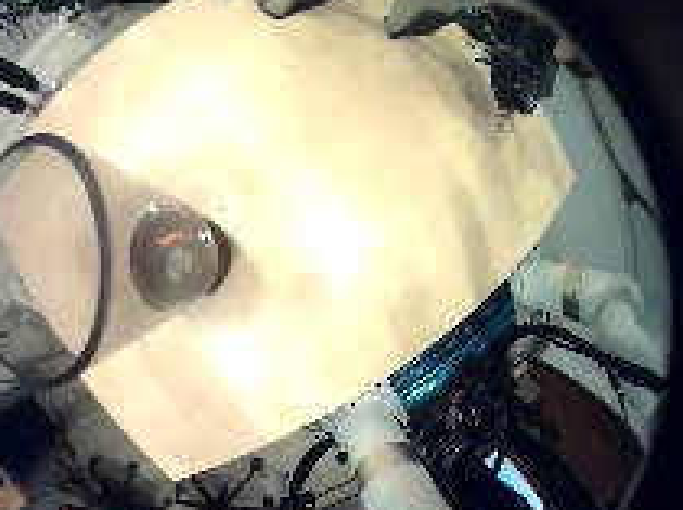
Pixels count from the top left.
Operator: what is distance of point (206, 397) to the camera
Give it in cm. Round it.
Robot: 28 cm.
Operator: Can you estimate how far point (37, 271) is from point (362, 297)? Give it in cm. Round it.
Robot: 35 cm.
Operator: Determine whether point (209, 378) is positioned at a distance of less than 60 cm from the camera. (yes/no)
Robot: Yes.
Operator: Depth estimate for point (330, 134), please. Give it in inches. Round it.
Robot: 13 in.
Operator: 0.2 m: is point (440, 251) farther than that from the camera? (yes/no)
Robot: Yes.
